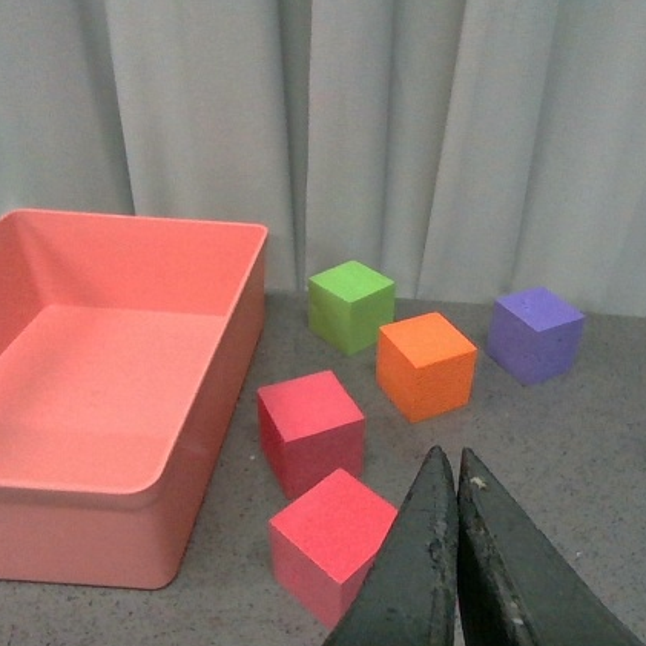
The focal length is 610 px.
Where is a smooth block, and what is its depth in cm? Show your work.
Pixel: (327, 534)
Edge pixels: (289, 591), (365, 487)
Size in the image = √((365 - 289)² + (591 - 487)²) = 129 px
True size ≈ 7.8 cm
Depth = focal length · true size / size in the image = 610 · 7.8 / 129 = 36.9 cm
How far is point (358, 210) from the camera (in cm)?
62.2
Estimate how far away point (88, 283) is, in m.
0.606
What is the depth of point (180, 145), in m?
0.595
